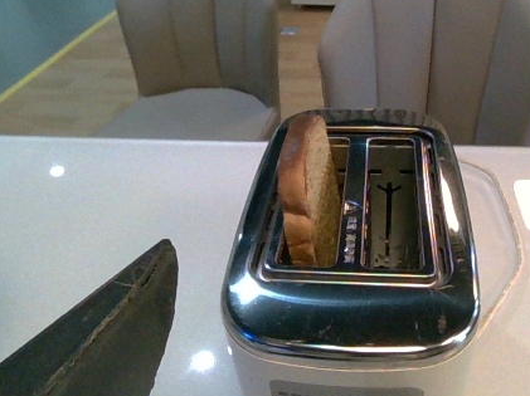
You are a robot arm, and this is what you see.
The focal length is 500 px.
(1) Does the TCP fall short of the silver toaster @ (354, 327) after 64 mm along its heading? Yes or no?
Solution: Yes
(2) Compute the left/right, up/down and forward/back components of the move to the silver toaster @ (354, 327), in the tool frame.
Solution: Left: 1 mm, down: 145 mm, forward: 106 mm
